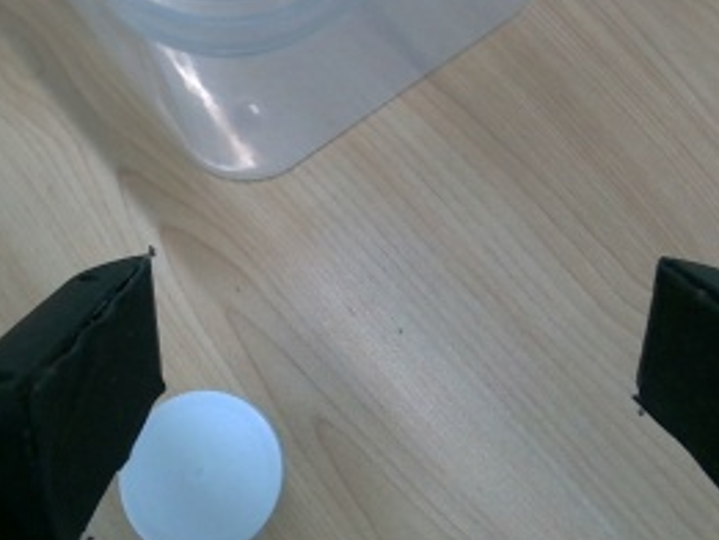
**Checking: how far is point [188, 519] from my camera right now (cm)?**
14.7cm.

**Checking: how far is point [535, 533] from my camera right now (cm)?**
20.8cm.

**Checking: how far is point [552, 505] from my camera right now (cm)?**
21.1cm.

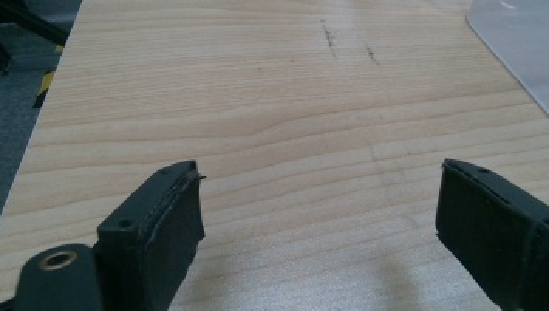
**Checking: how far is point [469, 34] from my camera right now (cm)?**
22.9cm.

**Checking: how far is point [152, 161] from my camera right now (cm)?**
16.4cm.

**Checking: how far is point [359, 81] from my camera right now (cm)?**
20.0cm.

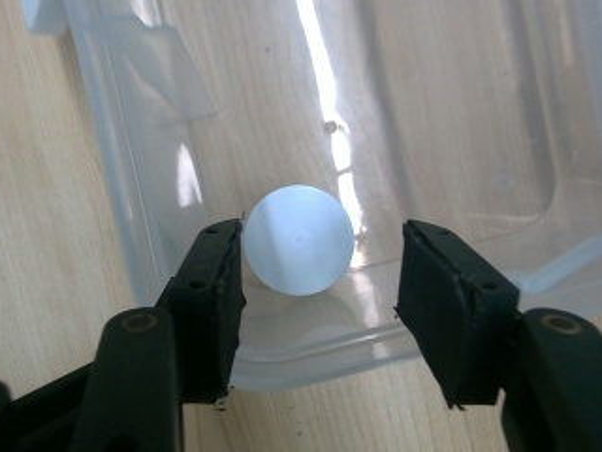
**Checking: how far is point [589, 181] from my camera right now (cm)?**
21.9cm.

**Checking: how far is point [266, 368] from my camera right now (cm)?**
20.7cm.

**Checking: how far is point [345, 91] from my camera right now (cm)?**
20.9cm.

